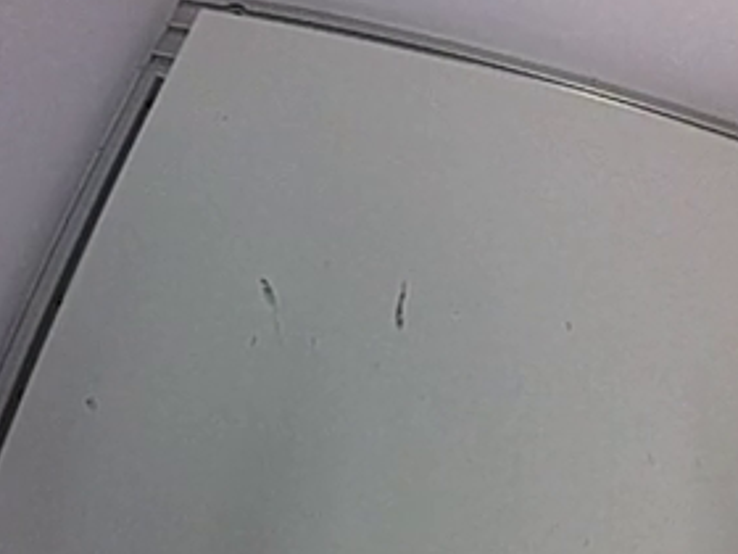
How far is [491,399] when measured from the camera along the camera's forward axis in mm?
406

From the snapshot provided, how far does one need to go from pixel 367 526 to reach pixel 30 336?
0.178 m

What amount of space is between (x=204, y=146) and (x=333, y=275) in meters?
0.108

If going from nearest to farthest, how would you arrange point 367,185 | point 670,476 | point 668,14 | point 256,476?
point 256,476, point 670,476, point 367,185, point 668,14

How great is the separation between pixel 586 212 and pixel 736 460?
0.158 meters

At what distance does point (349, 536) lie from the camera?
1.175ft

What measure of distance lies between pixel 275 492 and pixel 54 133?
0.648ft

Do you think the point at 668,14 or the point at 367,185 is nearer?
the point at 367,185

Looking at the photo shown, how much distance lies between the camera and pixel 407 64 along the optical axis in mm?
540

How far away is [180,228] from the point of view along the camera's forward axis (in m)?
0.443

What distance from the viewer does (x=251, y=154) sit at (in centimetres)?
47.9

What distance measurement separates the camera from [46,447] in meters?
0.363

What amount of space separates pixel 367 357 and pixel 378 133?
0.484 ft

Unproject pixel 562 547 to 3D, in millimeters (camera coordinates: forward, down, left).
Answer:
(367, 114, -84)

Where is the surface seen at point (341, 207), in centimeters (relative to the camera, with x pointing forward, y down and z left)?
(46.3, -3.6, 1.4)

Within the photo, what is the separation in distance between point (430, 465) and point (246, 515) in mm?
83

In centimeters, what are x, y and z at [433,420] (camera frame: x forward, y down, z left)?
(39.6, 6.4, -2.9)

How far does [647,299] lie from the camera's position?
0.454 meters

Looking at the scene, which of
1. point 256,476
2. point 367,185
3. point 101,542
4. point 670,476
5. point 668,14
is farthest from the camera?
point 668,14

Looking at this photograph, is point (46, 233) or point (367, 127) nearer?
point (46, 233)

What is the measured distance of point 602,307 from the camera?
44.7 cm

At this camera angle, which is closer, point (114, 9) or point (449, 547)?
point (449, 547)

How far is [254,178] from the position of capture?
18.44 inches
